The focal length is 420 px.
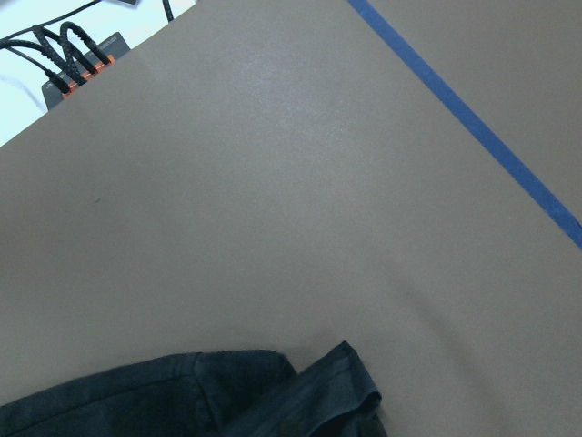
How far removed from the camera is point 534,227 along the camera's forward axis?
236 millimetres

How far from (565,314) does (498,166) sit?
8.8cm

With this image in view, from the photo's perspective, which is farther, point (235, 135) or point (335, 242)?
point (235, 135)

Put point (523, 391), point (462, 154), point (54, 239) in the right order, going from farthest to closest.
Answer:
point (54, 239), point (462, 154), point (523, 391)

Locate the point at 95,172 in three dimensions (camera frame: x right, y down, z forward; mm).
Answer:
(-132, -30, 281)

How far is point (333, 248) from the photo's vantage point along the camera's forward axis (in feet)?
0.81

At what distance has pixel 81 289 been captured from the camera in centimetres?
26.3

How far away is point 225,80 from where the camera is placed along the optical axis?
0.28 meters

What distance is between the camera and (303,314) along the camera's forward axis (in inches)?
9.50

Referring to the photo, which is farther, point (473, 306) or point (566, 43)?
point (566, 43)

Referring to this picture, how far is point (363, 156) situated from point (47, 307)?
218 millimetres

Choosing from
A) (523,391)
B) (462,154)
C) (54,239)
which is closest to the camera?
(523,391)

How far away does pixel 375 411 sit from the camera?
218mm

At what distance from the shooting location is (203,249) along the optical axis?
258 millimetres

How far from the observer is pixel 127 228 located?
10.56 inches

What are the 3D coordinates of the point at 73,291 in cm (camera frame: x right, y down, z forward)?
(-13.7, 4.7, 26.3)

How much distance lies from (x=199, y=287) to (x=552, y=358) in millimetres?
197

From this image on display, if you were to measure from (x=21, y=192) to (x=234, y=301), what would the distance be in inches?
6.58

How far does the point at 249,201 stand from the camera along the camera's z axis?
0.26 metres

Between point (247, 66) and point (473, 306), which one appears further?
point (247, 66)

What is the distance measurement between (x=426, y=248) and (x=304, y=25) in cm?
16.9

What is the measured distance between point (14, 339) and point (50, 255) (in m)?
0.06

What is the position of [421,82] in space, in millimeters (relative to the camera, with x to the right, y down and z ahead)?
(81, -85, 264)
